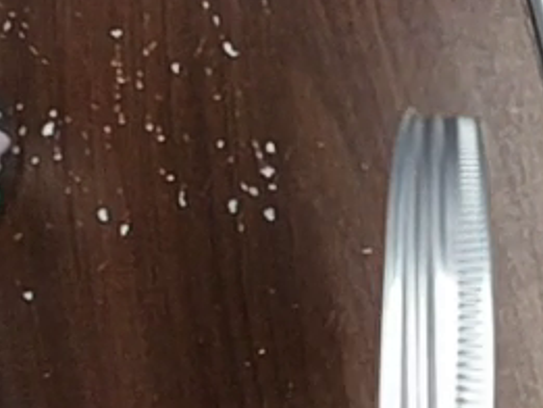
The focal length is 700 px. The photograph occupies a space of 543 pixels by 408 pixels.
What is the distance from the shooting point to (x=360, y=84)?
0.244 metres

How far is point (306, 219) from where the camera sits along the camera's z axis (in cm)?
24.0

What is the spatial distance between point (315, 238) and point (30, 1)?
15.0 centimetres

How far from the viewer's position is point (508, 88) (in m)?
0.237

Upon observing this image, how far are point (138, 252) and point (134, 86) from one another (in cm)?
6.1

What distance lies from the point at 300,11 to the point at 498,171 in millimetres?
93

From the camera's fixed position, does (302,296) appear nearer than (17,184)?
Yes

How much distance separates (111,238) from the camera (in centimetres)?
24.9

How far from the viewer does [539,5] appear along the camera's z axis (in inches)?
9.44

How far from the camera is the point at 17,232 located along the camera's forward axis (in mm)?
254

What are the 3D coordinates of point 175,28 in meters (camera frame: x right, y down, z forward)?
(-0.037, -0.065, 0.257)

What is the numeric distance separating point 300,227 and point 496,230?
0.220ft

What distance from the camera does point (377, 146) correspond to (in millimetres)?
240

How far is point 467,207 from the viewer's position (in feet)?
0.257

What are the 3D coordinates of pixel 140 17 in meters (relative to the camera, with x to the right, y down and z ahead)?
(-0.052, -0.070, 0.260)

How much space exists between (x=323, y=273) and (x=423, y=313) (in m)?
0.165

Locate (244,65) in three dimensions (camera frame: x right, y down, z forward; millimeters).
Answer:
(-10, -50, 251)

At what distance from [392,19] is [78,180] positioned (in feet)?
0.425

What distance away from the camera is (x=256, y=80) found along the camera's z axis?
0.250m
